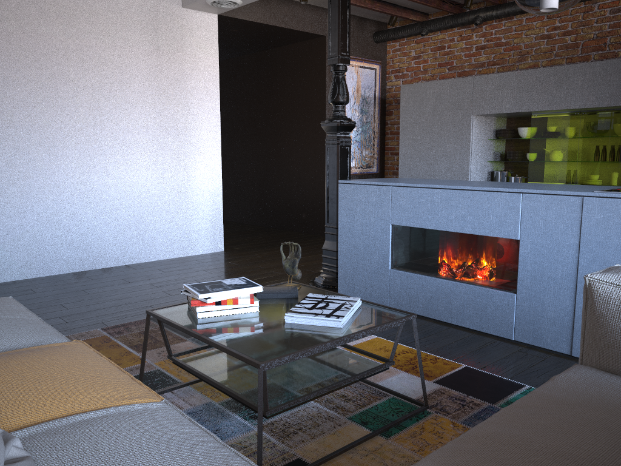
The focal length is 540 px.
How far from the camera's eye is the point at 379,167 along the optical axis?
7.31 metres

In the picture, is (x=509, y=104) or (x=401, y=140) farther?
(x=401, y=140)

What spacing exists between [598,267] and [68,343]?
92.3 inches

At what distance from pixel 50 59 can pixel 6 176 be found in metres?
1.03

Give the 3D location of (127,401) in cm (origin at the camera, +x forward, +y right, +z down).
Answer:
(142, -48, 44)

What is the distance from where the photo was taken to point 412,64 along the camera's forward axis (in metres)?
6.87

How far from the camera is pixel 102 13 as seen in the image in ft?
15.3

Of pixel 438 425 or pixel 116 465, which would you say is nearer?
pixel 116 465

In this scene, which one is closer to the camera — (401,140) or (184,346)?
(184,346)

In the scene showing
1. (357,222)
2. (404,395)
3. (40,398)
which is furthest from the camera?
(357,222)

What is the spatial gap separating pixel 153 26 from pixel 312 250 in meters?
2.68

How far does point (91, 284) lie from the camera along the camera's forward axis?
4283 mm

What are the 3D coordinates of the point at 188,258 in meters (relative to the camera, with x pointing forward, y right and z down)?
(5.38, -1.22, 0.22)

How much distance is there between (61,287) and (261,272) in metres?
1.60

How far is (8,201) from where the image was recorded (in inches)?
171

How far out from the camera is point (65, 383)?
1473 mm

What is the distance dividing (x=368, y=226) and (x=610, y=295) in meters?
2.11

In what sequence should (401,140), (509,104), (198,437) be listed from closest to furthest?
(198,437)
(509,104)
(401,140)

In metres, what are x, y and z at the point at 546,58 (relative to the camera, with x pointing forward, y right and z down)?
(5.60, 2.46, -1.85)

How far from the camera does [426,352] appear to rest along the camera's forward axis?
2811 mm

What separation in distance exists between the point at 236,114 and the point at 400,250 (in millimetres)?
5120

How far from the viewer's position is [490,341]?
9.75 feet

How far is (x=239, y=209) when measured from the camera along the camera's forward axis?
26.7ft
